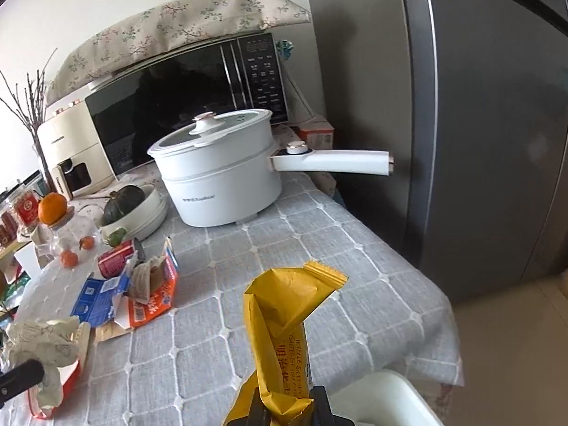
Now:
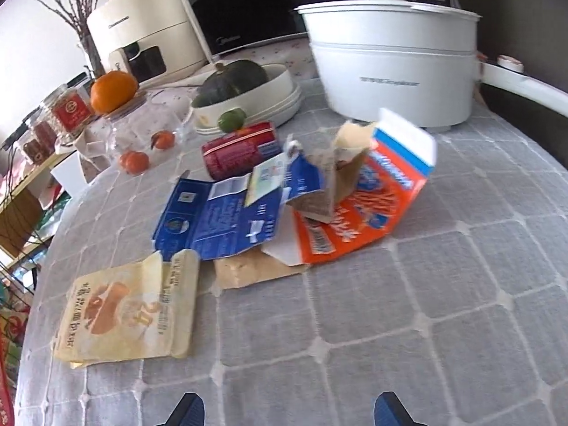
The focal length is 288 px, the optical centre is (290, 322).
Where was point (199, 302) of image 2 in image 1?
[88, 349]
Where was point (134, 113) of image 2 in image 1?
[67, 224]
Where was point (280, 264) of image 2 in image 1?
[121, 328]
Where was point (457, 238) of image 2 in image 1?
[211, 301]
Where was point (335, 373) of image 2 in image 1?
[132, 377]
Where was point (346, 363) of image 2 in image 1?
[137, 373]
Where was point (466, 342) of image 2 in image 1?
[193, 358]
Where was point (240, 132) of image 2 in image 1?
[117, 248]
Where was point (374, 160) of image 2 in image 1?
[168, 264]
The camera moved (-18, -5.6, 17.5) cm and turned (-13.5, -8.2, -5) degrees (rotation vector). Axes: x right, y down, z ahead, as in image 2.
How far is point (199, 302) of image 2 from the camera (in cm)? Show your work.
Same point in image 1: (88, 349)
Lens distortion: too large to triangulate
Depth by eye ~ 22.1 cm
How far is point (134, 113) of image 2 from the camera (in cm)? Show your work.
Same point in image 1: (67, 224)
Lens distortion: too large to triangulate
Depth by eye ~ 30.5 cm
